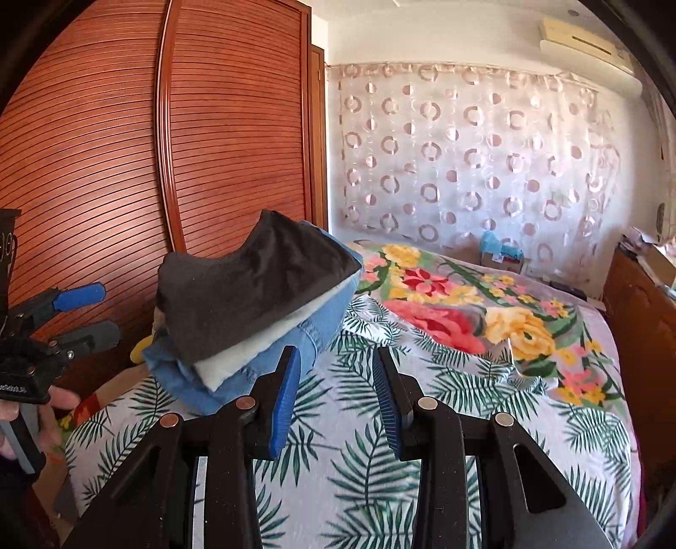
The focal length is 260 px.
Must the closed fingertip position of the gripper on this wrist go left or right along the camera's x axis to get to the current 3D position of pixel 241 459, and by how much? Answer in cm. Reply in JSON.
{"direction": "left", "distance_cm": 2.5}

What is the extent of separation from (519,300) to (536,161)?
1.087 m

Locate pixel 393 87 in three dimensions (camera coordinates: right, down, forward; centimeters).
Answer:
(42.7, -151.2, 149.6)

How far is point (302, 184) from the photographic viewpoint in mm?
1181

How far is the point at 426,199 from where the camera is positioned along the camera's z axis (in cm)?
178.5

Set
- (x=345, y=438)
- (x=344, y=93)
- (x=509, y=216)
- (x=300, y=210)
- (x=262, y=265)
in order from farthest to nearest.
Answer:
(x=344, y=93) > (x=509, y=216) > (x=300, y=210) > (x=262, y=265) > (x=345, y=438)

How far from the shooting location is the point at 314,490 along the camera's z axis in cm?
18.6

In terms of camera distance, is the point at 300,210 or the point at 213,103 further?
the point at 300,210

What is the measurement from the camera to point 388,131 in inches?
66.88

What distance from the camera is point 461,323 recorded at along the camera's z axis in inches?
31.24

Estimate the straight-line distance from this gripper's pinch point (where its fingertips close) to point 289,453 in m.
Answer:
0.157

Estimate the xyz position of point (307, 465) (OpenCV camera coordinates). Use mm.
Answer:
(-26, 163, 209)

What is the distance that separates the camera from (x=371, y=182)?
1968mm

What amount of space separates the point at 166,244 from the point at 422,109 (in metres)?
1.795

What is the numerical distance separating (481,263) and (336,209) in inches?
51.03

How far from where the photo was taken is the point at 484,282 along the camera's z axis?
3.331ft

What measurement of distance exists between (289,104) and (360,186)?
1178mm

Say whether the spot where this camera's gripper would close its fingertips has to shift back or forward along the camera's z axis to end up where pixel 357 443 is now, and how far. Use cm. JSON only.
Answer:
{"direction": "forward", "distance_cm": 10.0}

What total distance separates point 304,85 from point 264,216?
1.021 metres

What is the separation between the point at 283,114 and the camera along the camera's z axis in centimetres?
93.3

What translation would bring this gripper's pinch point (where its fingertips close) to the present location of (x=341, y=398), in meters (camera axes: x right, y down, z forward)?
(0.005, 0.083, 0.150)

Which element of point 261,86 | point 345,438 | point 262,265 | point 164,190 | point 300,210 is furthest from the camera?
point 300,210

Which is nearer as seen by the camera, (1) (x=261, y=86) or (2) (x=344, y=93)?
(1) (x=261, y=86)

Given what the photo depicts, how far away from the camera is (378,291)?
0.967 meters

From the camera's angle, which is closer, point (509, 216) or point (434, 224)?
point (509, 216)

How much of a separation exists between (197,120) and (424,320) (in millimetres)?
991

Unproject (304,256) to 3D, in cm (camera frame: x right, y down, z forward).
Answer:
(-3.8, -4.3, 33.0)
